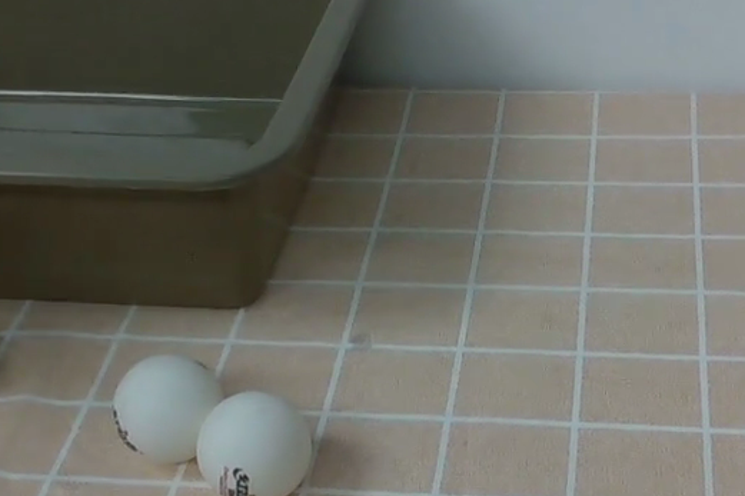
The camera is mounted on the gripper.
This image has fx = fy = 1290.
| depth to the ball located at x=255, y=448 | 44.3 cm. |
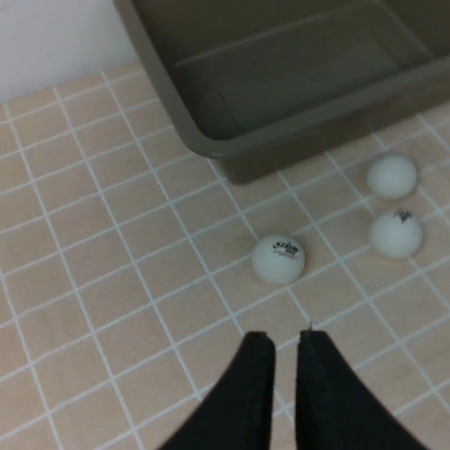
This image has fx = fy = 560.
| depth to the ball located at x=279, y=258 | 39.5 cm. |
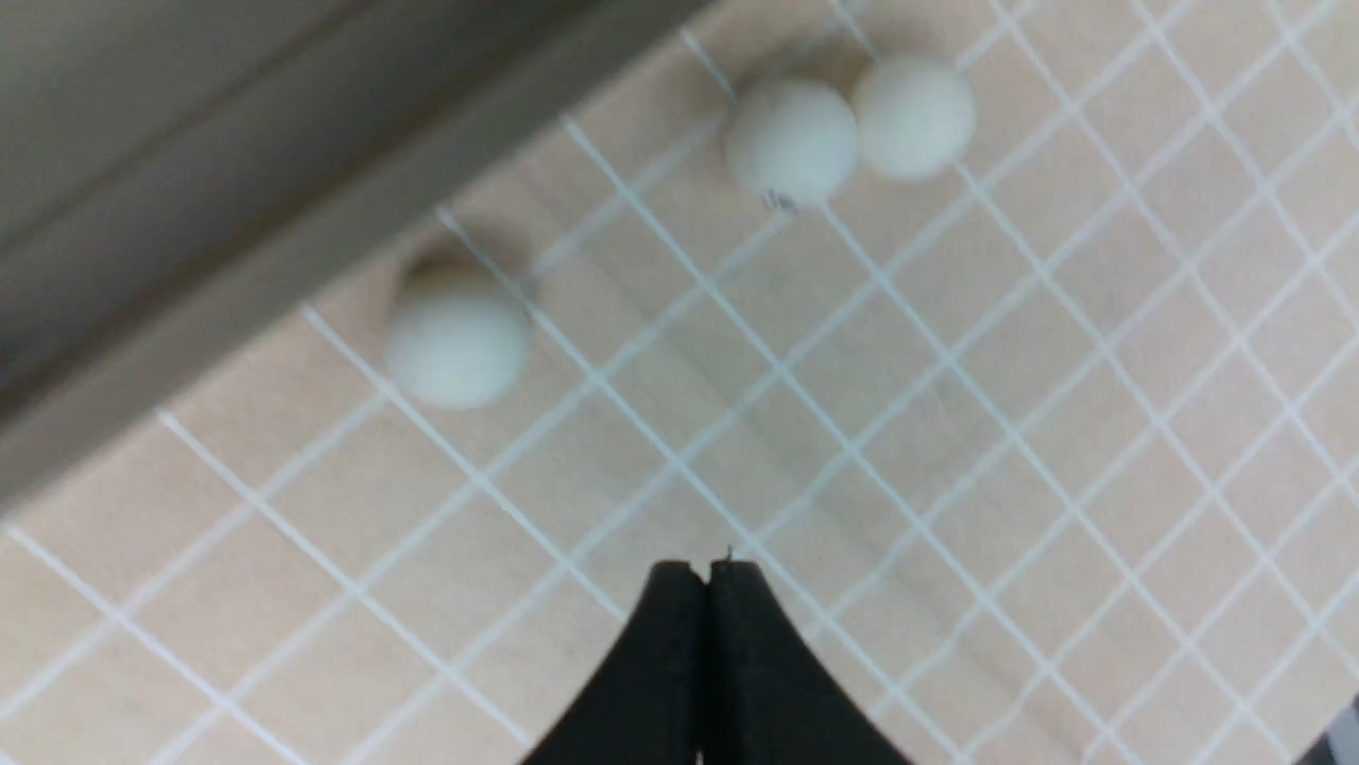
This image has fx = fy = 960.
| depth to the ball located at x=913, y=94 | 27.8 cm. |
